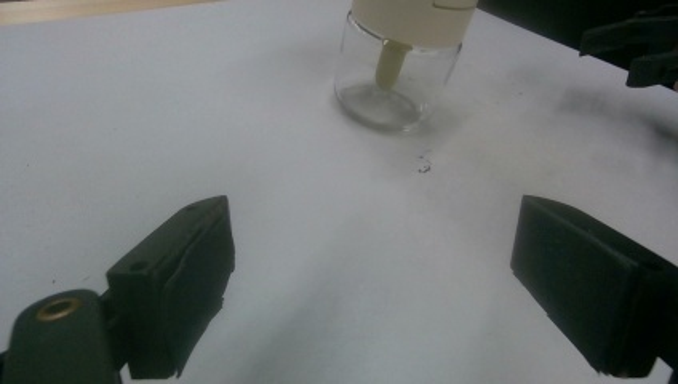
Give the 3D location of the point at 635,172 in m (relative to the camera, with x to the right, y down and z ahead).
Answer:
(0.259, -0.018, 0.301)

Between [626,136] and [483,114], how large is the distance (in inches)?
6.13

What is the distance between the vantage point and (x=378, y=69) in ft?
0.773

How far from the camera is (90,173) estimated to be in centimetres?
19.2

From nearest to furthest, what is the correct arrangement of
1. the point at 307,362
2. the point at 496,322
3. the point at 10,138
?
the point at 307,362
the point at 496,322
the point at 10,138

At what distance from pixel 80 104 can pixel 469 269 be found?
26.7cm

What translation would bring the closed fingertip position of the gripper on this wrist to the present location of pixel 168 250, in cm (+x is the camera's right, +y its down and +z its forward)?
(-4.1, 0.3, -4.9)

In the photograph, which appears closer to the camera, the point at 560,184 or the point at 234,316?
the point at 234,316

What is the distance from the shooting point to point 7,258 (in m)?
0.152

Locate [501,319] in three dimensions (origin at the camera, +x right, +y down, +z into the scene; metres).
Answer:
(0.083, 0.065, 0.177)

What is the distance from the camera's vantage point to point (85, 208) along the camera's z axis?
17.6cm

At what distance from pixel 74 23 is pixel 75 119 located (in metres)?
0.141

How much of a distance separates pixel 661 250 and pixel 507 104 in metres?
0.176

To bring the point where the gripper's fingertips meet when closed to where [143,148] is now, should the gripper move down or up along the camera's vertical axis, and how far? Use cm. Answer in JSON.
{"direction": "up", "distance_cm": 3.5}

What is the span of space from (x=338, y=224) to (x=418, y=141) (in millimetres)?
112

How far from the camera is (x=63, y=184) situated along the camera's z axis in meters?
0.183

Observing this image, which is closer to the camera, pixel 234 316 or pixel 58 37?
pixel 234 316

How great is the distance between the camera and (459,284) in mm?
187

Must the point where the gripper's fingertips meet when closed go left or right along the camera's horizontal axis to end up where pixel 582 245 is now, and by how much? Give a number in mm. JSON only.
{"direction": "right", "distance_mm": 41}

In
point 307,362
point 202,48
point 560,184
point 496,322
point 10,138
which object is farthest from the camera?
point 202,48

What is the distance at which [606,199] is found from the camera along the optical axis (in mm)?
266

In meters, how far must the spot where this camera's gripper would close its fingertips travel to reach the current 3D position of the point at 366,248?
0.081

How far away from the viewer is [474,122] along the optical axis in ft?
1.013

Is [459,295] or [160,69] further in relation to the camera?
[160,69]

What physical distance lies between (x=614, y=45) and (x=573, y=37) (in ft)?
0.984

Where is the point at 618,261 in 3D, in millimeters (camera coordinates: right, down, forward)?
(52, 13, 64)

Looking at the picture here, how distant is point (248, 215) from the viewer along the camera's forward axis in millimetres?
192
